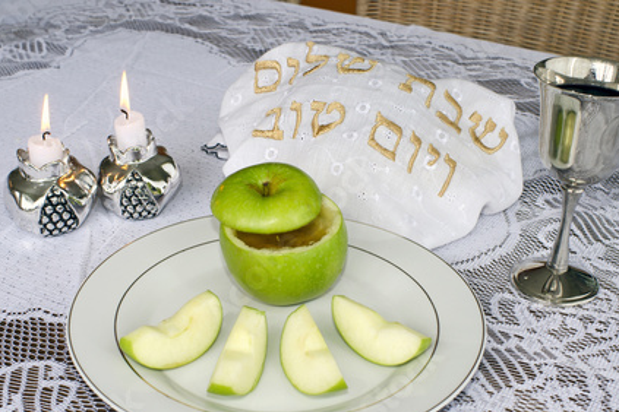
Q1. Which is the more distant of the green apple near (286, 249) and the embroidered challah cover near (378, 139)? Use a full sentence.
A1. Between the green apple near (286, 249) and the embroidered challah cover near (378, 139), the one lying at greater depth is the embroidered challah cover.

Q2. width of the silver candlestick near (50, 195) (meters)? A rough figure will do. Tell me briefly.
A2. For the silver candlestick near (50, 195), the width is 0.07 meters.

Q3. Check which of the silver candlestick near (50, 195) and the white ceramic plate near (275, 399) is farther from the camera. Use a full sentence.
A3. Between the white ceramic plate near (275, 399) and the silver candlestick near (50, 195), the one that lies farther from the camera is the silver candlestick.

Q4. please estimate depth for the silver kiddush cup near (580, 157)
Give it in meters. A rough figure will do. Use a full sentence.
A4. From the viewpoint of this photo, the silver kiddush cup near (580, 157) is 0.74 meters away.

